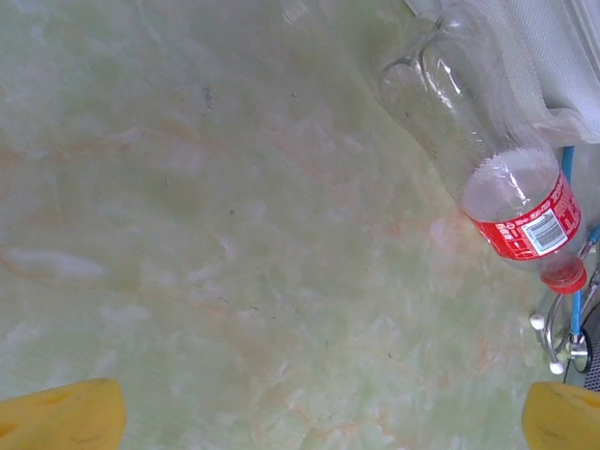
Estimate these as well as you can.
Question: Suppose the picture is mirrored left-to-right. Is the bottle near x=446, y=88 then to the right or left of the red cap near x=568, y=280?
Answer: right

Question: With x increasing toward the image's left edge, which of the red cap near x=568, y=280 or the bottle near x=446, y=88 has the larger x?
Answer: the bottle

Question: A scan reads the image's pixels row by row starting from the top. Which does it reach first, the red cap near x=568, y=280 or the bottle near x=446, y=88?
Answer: the bottle

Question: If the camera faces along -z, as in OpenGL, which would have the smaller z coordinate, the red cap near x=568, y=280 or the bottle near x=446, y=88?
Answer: the red cap

